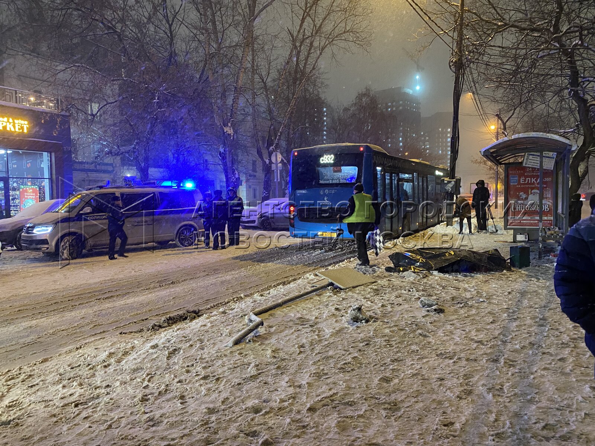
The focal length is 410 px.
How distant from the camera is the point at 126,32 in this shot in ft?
70.8

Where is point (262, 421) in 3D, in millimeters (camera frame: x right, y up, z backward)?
(-271, -1550, -3201)

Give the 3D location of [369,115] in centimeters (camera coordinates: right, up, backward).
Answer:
(722, 1080, -4119)

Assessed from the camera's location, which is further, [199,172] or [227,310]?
[199,172]

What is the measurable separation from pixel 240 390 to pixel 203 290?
439cm

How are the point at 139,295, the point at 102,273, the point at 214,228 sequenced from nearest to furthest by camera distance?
the point at 139,295 < the point at 102,273 < the point at 214,228

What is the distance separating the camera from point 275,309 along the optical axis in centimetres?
620

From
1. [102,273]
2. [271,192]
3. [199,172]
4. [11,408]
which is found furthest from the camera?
[271,192]

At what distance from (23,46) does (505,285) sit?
25.7 m

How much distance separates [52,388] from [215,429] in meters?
1.92

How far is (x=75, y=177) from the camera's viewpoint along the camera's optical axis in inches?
1357

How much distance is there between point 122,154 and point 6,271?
74.4ft

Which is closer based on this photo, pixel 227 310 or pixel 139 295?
pixel 227 310

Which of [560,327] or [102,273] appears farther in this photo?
[102,273]

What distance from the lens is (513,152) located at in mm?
12555

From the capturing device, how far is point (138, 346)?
4.91m

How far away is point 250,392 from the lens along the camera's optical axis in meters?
3.69

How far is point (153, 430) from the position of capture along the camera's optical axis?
3.13 m

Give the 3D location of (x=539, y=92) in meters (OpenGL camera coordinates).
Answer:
(7.70, 4.15, -13.07)

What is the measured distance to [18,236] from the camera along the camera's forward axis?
43.0 ft

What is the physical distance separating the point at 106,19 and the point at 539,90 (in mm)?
18866

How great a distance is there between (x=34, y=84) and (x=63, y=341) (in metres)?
26.6

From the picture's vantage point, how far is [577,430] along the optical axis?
2920mm
